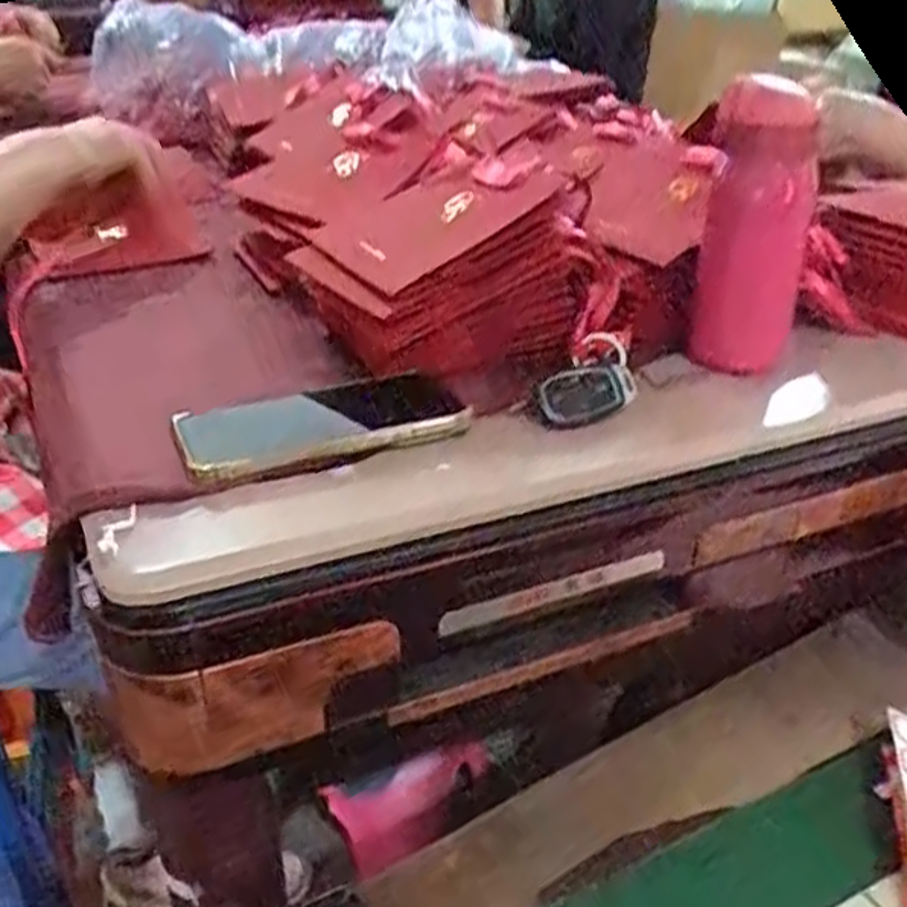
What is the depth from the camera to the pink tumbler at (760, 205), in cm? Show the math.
Edges: (775, 75), (737, 373)
Real size parallel to the image plane ~ 19.2 cm
Apparent size = sqrt((775 - 737)**2 + (373 - 75)**2) = 300 px
Focal length ~ 930 px
Depth = focal length * real size / apparent size = 930 * 19.2 / 300 = 59.5 cm
